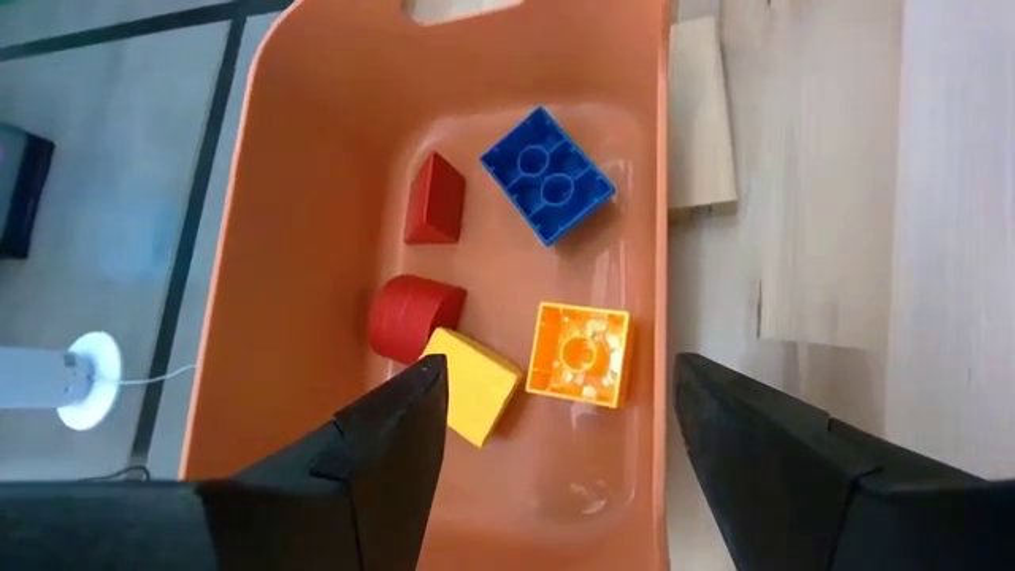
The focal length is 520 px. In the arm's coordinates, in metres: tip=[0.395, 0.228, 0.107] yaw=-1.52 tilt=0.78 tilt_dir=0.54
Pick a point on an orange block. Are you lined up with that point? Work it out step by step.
Orange block: at (579, 352)
Spot straight below the gripper: (643, 413)
Gap right in the picture ≈ -0.015 m
Gap up in the picture ≈ 0.019 m
Picture right, in the arm's axes = (cos(yaw), sin(yaw)) = (cos(-1.52), sin(-1.52)) = (0.051, -0.999)
Picture up, in the arm's axes = (-sin(yaw), cos(yaw)) = (0.999, 0.051)
Move = gap right × picture right + gap up × picture up = -0.015 × (0.051, -0.999) + 0.019 × (0.999, 0.051) = (0.018, 0.016) m
Target = tip + move = (0.395, 0.228) + (0.018, 0.016) = (0.413, 0.244) m
Distance to move = √(0.018² + 0.016²) = 0.024 m
Lined up (within 0.02 m)? 0.024 ≥ 0.02, so no
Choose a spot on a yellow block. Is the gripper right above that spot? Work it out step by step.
Yellow block: at (473, 383)
Spot straight below the gripper: (643, 413)
Gap right in the picture ≈ -0.055 m
Gap up in the picture ≈ 0.011 m
Picture right, in the arm's axes = (cos(yaw), sin(yaw)) = (cos(-1.52), sin(-1.52)) = (0.051, -0.999)
Picture up, in the arm's axes = (-sin(yaw), cos(yaw)) = (0.999, 0.051)
Move = gap right × picture right + gap up × picture up = -0.055 × (0.051, -0.999) + 0.011 × (0.999, 0.051) = (0.008, 0.056) m
Target = tip + move = (0.395, 0.228) + (0.008, 0.056) = (0.403, 0.284) m
Distance to move = √(0.008² + 0.056²) = 0.057 m
Lined up (within 0.02 m)? 0.057 ≥ 0.02, so no
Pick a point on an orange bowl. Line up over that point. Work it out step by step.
Orange bowl: at (302, 189)
Spot straight below the gripper: (643, 413)
Gap right in the picture ≈ -0.110 m
Gap up in the picture ≈ 0.083 m
Picture right, in the arm's axes = (cos(yaw), sin(yaw)) = (cos(-1.52), sin(-1.52)) = (0.051, -0.999)
Picture up, in the arm's axes = (-sin(yaw), cos(yaw)) = (0.999, 0.051)
Move = gap right × picture right + gap up × picture up = -0.110 × (0.051, -0.999) + 0.083 × (0.999, 0.051) = (0.077, 0.114) m
Target = tip + move = (0.395, 0.228) + (0.077, 0.114) = (0.472, 0.342) m
Distance to move = √(0.077² + 0.114²) = 0.138 m
Already lined up (within 0.02 m)? 0.138 ≥ 0.02, so no
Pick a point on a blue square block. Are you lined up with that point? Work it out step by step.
Blue square block: at (546, 175)
Spot straight below the gripper: (643, 413)
Gap right in the picture ≈ -0.024 m
Gap up in the picture ≈ 0.087 m
Picture right, in the arm's axes = (cos(yaw), sin(yaw)) = (cos(-1.52), sin(-1.52)) = (0.051, -0.999)
Picture up, in the arm's axes = (-sin(yaw), cos(yaw)) = (0.999, 0.051)
Move = gap right × picture right + gap up × picture up = -0.024 × (0.051, -0.999) + 0.087 × (0.999, 0.051) = (0.086, 0.028) m
Target = tip + move = (0.395, 0.228) + (0.086, 0.028) = (0.481, 0.256) m
Distance to move = √(0.086² + 0.028²) = 0.090 m
Lined up (within 0.02 m)? 0.090 ≥ 0.02, so no
